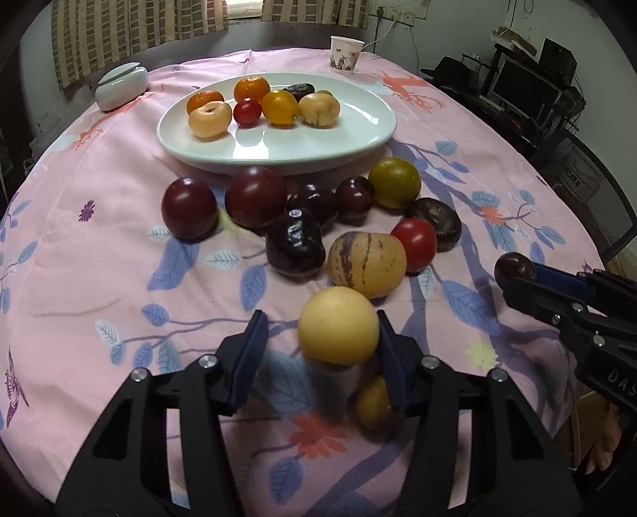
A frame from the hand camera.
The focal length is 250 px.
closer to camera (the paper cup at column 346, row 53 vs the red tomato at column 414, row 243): the red tomato
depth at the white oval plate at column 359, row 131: 241mm
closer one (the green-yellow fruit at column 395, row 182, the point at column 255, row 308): the point at column 255, row 308
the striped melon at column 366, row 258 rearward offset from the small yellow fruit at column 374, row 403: 23mm
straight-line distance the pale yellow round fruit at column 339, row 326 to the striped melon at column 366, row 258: 34mm
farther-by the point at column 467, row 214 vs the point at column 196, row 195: 54mm
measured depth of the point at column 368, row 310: 101mm
